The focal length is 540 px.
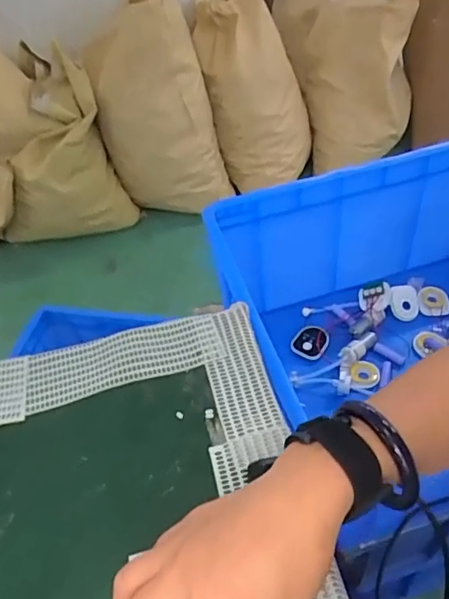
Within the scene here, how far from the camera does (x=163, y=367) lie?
1.547ft

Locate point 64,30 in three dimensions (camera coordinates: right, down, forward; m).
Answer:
(-0.417, -0.702, 1.472)

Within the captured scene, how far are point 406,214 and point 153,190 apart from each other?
105.3 centimetres

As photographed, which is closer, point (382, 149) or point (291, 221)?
point (291, 221)

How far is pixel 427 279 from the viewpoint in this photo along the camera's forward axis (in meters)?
0.86

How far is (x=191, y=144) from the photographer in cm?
158.2

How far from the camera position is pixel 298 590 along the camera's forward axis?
26.1cm

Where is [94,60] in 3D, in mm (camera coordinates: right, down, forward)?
(-351, -648, 1521)

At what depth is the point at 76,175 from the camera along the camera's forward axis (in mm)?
1570

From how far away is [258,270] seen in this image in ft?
2.68

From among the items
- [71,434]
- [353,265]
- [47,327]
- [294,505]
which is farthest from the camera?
[47,327]

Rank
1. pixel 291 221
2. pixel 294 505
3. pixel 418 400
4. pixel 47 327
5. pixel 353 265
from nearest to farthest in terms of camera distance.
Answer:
pixel 294 505 < pixel 418 400 < pixel 291 221 < pixel 353 265 < pixel 47 327

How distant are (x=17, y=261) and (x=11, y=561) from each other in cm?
153.8

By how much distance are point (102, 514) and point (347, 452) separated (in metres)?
0.20

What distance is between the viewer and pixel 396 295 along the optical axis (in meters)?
0.83

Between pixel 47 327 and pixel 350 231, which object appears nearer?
pixel 350 231

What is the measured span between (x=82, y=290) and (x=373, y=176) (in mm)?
1258

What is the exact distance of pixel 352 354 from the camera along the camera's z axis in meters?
0.78

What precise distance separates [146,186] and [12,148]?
0.39 metres

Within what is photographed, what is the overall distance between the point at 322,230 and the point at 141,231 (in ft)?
3.51

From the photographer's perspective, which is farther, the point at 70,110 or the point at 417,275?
the point at 70,110

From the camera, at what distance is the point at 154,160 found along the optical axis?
162.2 cm

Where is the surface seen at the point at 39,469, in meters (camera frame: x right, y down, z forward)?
(-0.142, 0.131, 0.414)
